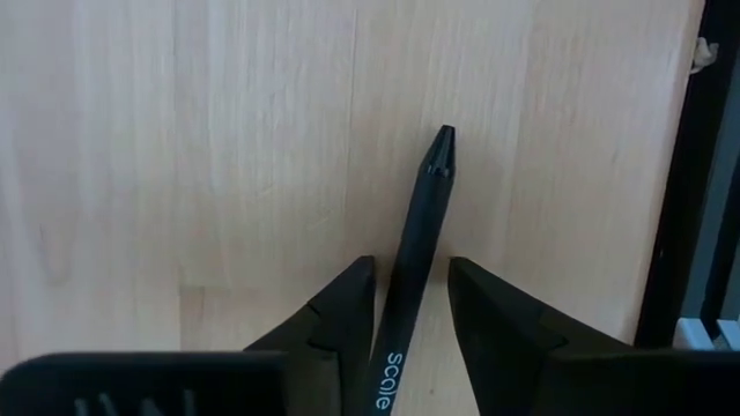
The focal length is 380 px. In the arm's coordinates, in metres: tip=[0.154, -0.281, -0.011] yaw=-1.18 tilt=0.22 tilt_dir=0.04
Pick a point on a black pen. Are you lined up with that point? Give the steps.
Black pen: at (419, 231)
Going straight down, the gripper lands at: (408, 276)
Offset right in the image ≈ 0.002 m
Offset up in the image ≈ 0.015 m
Image right, in the arm's axes = (cos(yaw), sin(yaw)) = (cos(-1.18), sin(-1.18)) = (0.381, -0.925)
Image up, in the arm's axes = (-sin(yaw), cos(yaw)) = (0.925, 0.381)
Move = offset right × image right + offset up × image up = 0.002 × (0.381, -0.925) + 0.015 × (0.925, 0.381) = (0.015, 0.004) m
Goal = tip + move = (0.154, -0.281) + (0.015, 0.004) = (0.169, -0.277) m
Length of the move = √(0.015² + 0.004²) = 0.016 m
Lined up (within 0.02 m)? 0.016 < 0.02, so yes
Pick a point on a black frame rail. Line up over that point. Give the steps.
Black frame rail: at (683, 173)
Going straight down, the gripper lands at: (408, 276)
Offset right in the image ≈ 0.078 m
Offset up in the image ≈ 0.030 m
Image right, in the arm's axes = (cos(yaw), sin(yaw)) = (cos(-1.18), sin(-1.18)) = (0.381, -0.925)
Image up, in the arm's axes = (-sin(yaw), cos(yaw)) = (0.925, 0.381)
Move = offset right × image right + offset up × image up = 0.078 × (0.381, -0.925) + 0.030 × (0.925, 0.381) = (0.057, -0.061) m
Goal = tip + move = (0.154, -0.281) + (0.057, -0.061) = (0.211, -0.342) m
Length of the move = √(0.057² + (-0.061)²) = 0.083 m
Lined up before moving (within 0.02 m)? 0.083 ≥ 0.02, so no
